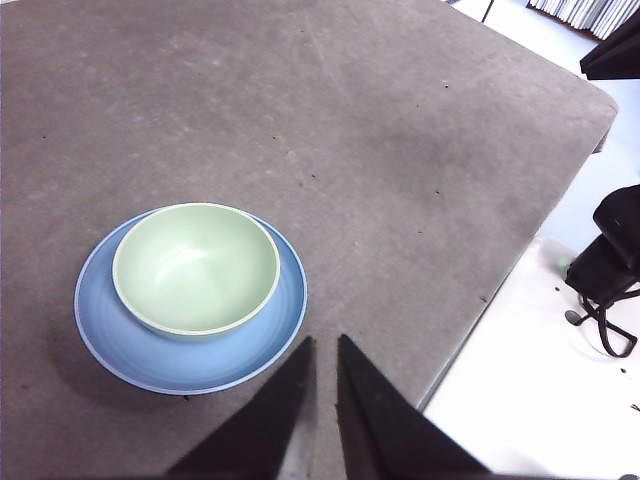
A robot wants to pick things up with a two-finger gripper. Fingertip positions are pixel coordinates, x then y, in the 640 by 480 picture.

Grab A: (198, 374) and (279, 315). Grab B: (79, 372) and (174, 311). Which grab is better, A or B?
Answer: B

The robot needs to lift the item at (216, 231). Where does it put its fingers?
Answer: [[230, 300], [254, 390]]

